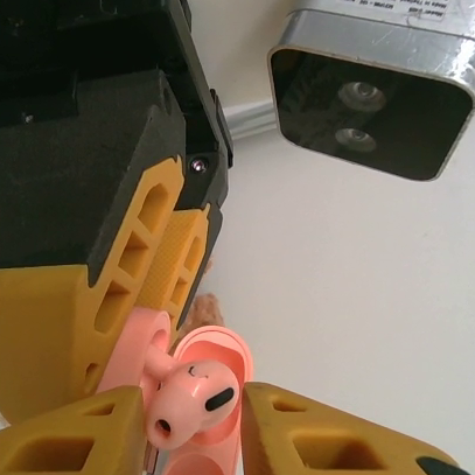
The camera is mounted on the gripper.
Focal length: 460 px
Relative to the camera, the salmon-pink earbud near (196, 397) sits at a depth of 9.7 cm.
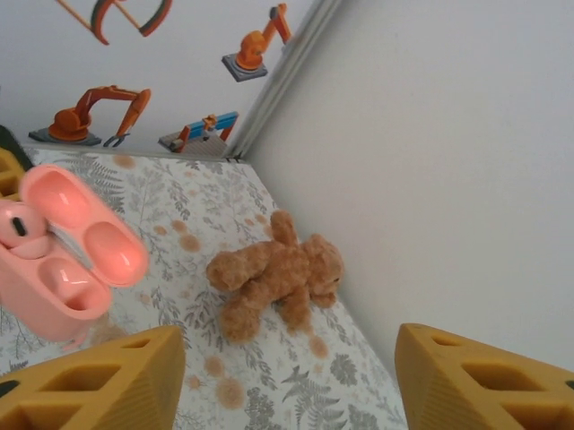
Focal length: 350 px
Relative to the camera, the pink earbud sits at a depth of 12.7 cm.
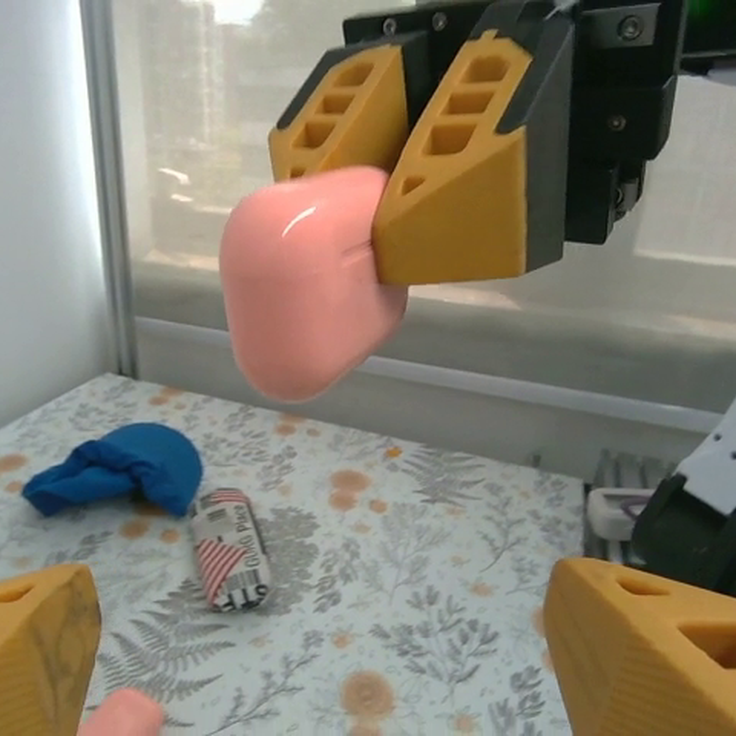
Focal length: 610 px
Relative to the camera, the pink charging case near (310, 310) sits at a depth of 11.4 cm.
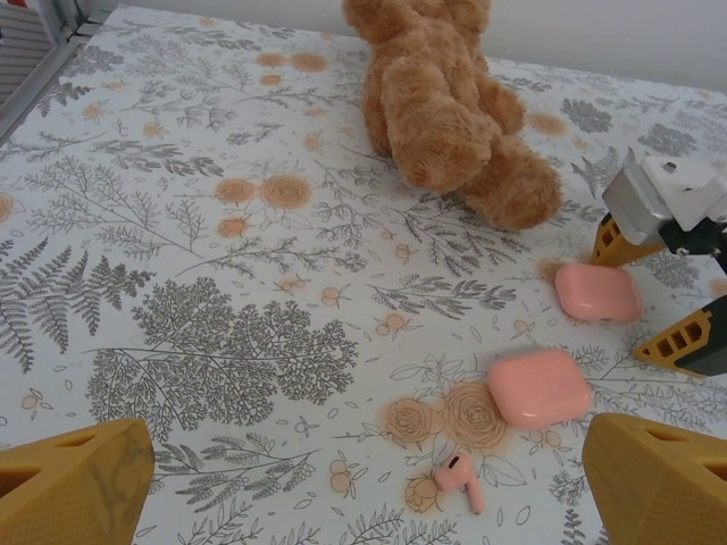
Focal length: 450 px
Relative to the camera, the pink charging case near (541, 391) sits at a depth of 26.4 cm.
